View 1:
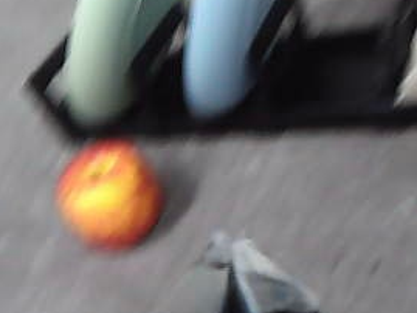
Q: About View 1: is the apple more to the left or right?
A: left
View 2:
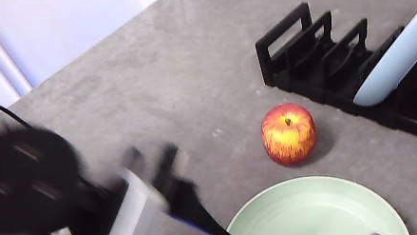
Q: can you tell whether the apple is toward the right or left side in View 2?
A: right
